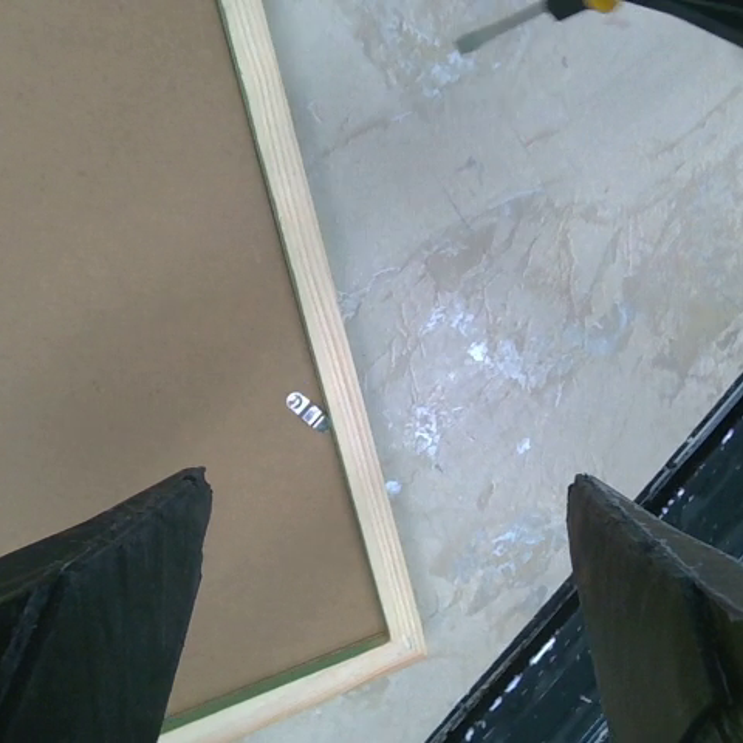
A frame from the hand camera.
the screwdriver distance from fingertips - 9 inches
